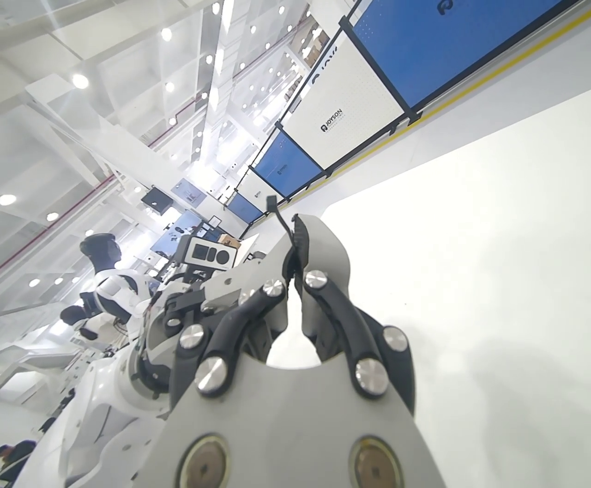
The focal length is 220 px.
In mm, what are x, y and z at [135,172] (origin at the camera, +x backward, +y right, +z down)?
(-4561, -3630, -1336)

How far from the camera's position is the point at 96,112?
14.108 feet

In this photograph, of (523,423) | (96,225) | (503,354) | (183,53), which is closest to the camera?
(523,423)

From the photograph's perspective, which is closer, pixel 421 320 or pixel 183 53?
pixel 421 320

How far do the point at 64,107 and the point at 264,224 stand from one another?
13.125ft

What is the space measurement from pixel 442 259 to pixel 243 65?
706.9 centimetres

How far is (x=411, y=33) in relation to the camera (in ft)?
5.682

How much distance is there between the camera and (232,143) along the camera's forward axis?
587.4 centimetres

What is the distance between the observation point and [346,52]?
203.7cm

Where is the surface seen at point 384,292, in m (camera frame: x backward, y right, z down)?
(-0.307, 0.127, 0.088)

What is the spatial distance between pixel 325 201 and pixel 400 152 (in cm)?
93.9

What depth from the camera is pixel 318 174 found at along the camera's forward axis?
3307 millimetres

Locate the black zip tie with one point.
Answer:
(274, 209)

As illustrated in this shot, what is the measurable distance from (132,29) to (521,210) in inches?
250.60

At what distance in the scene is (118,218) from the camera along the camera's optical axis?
5.511 meters

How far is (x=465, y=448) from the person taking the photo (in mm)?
157

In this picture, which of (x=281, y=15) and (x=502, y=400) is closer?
(x=502, y=400)

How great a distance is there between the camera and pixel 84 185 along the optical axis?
5.017 m
